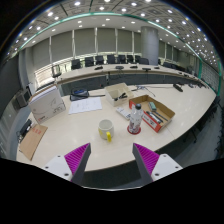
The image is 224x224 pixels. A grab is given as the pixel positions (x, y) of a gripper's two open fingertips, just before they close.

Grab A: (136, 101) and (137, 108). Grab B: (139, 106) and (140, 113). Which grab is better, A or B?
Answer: B

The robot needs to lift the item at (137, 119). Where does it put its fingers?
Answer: [[128, 108], [145, 110]]

